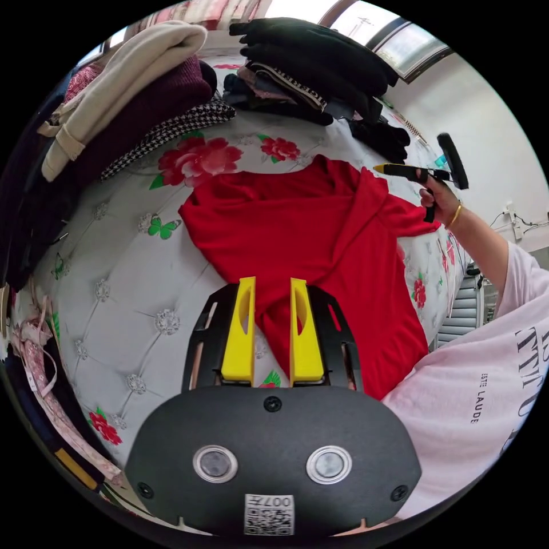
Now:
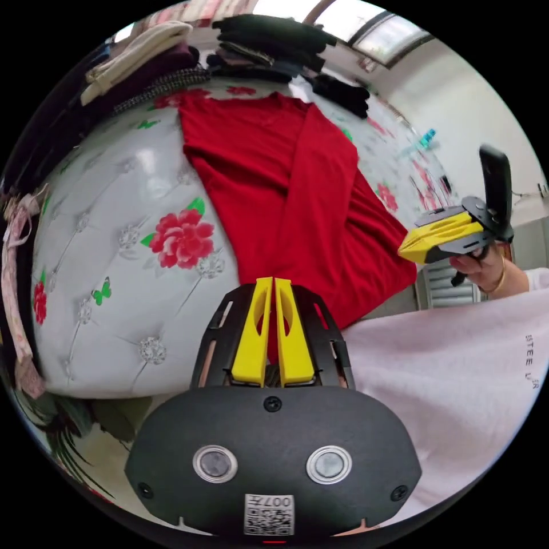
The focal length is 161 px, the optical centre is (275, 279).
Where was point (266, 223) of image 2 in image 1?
hidden
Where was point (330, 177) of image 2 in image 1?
[382, 313]
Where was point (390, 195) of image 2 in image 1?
[421, 288]
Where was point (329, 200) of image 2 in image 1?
[377, 340]
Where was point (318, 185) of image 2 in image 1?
[371, 327]
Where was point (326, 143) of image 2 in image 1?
[382, 256]
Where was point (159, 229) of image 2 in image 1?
hidden
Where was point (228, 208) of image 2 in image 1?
hidden
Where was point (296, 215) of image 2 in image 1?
hidden
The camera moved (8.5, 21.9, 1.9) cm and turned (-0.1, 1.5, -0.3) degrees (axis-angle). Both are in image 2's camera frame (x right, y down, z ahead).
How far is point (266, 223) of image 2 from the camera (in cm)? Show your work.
Match in image 1: hidden, so can't triangulate
Depth ~ 18.4 cm
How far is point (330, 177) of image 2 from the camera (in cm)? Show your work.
Match in image 1: (382, 313)
Lens distortion: too large to triangulate
Depth ~ 21.9 cm
